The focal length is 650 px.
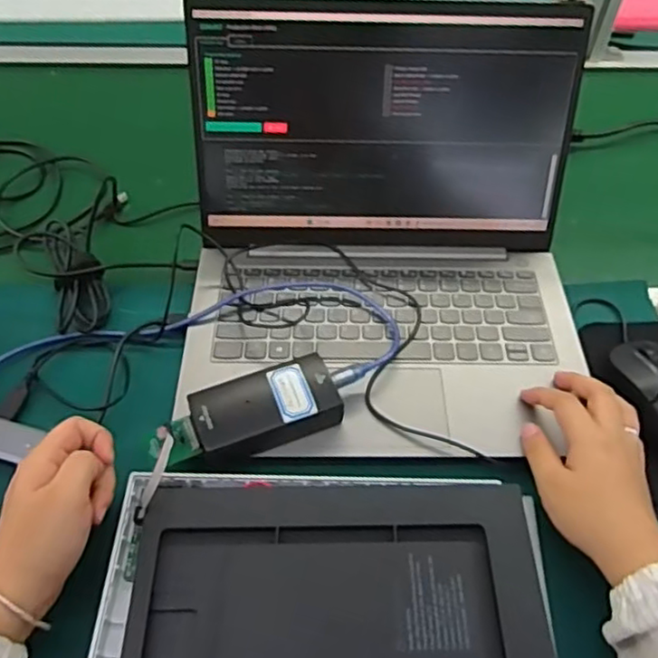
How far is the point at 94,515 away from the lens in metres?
0.414

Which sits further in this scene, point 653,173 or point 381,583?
point 653,173

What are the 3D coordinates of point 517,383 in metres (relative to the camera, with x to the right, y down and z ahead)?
(0.150, 0.043, 0.515)

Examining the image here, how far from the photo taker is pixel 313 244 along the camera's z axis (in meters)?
0.600

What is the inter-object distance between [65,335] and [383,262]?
28.2 cm

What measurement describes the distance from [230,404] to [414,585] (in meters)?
0.175

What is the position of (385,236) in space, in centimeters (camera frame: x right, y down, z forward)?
(5.2, -8.5, 60.3)

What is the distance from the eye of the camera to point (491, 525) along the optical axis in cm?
41.8

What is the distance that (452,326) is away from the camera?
0.551 m

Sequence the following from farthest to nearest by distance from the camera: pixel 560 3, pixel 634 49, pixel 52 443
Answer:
pixel 634 49
pixel 560 3
pixel 52 443

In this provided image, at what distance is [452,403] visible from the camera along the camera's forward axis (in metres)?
0.501

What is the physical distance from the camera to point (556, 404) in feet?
1.518

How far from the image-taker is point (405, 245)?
60.2cm

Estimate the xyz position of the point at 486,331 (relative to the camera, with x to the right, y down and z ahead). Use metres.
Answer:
(0.133, 0.002, 0.548)

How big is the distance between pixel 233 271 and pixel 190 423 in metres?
0.153

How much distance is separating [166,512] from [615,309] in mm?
418

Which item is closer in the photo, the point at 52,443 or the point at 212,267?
the point at 52,443

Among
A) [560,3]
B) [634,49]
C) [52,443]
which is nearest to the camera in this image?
[52,443]

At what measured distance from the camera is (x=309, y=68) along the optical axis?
0.927m

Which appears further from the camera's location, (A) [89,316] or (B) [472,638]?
(A) [89,316]

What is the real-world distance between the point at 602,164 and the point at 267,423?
0.532 meters

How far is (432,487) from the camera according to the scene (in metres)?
0.440

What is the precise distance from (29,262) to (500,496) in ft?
1.451
